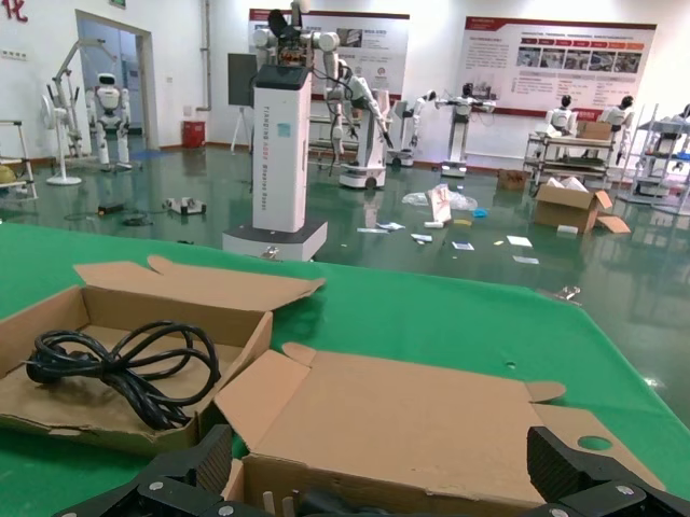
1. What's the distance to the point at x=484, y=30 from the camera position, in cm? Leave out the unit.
615.1
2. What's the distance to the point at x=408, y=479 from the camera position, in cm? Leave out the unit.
28.2
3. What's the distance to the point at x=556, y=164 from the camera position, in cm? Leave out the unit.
580.4
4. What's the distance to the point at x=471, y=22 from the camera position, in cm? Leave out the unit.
614.2
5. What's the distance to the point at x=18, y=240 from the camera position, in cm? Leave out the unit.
79.5
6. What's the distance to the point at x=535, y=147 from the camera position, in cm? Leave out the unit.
644.9
